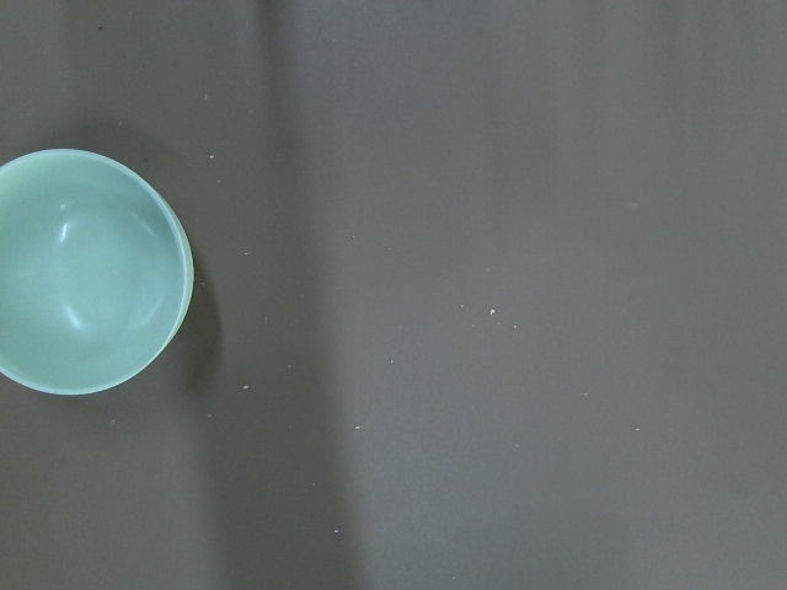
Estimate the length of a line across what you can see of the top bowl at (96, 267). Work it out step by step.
Physical size ~ 13.1 cm
Edge pixels: (96, 154), (96, 391)
Size in the image = 391 - 154 = 237 px
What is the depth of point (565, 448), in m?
0.37
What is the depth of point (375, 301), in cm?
36.4
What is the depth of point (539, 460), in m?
0.37
